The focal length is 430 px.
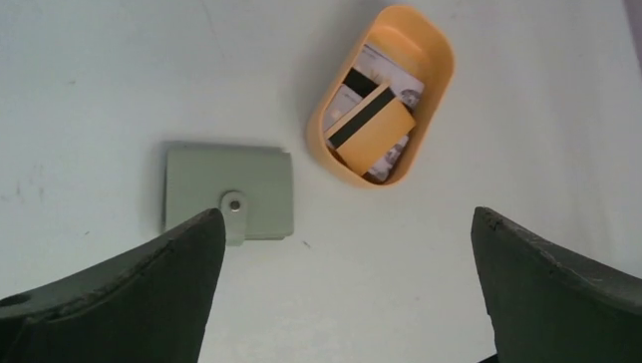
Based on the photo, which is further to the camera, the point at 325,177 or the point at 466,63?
the point at 466,63

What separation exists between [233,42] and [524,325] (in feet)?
1.192

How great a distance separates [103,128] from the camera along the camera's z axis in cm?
35.1

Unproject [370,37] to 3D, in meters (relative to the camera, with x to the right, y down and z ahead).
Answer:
(0.053, -0.153, 0.447)

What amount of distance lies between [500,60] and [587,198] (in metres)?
0.226

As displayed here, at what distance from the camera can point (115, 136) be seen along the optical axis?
0.353 metres

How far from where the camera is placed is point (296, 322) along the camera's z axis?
0.391 meters

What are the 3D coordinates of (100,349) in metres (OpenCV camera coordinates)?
(-0.039, 0.030, 0.080)

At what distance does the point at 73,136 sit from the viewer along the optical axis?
343 millimetres

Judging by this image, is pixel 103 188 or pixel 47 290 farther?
pixel 103 188

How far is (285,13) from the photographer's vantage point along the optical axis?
422 millimetres

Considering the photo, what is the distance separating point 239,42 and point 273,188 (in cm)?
14.2

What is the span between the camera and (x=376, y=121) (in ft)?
1.354

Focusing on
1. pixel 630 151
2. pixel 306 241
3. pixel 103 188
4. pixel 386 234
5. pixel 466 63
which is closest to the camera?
pixel 103 188

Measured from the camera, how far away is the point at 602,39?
61.3 cm

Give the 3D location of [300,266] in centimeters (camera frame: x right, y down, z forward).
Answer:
(-1.8, 7.8, 39.8)

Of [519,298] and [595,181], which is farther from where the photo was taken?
[595,181]

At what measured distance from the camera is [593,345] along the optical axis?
0.073m

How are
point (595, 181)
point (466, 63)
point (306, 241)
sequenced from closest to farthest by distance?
point (306, 241) → point (466, 63) → point (595, 181)

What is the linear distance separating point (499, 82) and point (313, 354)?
386 millimetres

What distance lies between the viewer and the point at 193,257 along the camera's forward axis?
0.405 feet

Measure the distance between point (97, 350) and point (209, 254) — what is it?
5.8cm

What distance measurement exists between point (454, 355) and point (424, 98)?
0.275 meters
